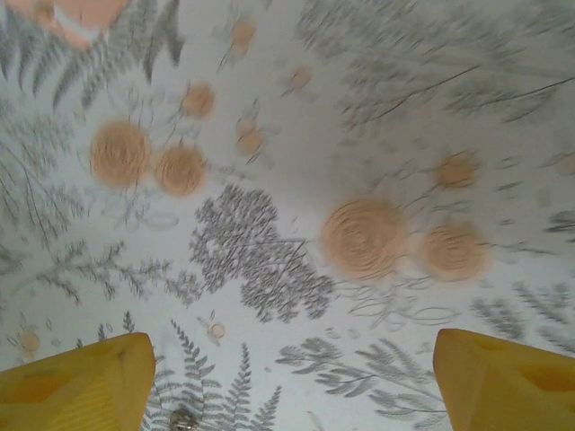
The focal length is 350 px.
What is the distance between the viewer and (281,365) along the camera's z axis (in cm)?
18.1

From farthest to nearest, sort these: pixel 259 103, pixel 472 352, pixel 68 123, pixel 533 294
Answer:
pixel 68 123, pixel 259 103, pixel 533 294, pixel 472 352

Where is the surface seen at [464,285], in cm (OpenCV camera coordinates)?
(8.2, 3.3, 16.3)

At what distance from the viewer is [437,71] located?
0.551 ft

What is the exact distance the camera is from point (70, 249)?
0.210 metres

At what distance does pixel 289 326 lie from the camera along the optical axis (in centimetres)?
18.0

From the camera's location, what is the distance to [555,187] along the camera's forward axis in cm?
15.6

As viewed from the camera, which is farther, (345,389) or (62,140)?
(62,140)

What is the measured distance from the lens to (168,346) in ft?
0.639

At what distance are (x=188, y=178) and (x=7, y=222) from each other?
128 mm

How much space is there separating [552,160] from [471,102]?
0.044 m

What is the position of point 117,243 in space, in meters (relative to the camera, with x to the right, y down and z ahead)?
(-0.101, 0.017, 0.203)

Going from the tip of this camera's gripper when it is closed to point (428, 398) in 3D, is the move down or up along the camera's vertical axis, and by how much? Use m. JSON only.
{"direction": "down", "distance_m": 0.052}

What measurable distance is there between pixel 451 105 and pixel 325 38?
7.2 cm

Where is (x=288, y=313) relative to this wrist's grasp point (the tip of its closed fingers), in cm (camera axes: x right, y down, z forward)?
(-0.2, 1.5, 8.7)

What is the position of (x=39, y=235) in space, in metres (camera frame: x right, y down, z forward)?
(-0.156, 0.013, 0.215)

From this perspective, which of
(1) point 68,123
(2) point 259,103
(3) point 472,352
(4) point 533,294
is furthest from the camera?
(1) point 68,123

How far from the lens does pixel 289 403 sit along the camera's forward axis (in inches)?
7.07

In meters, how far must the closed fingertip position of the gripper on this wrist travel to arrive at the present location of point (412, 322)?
0.096

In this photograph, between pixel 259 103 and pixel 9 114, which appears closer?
pixel 259 103

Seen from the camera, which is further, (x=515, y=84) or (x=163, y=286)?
(x=163, y=286)

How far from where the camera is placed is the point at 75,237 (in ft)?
0.687

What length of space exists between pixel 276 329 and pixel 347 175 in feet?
0.287

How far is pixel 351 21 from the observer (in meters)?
0.177

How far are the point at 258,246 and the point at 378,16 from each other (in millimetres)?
132

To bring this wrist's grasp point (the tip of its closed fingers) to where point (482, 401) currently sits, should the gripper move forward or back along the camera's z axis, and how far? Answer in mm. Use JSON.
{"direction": "back", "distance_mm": 21}

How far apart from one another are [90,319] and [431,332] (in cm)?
19.0
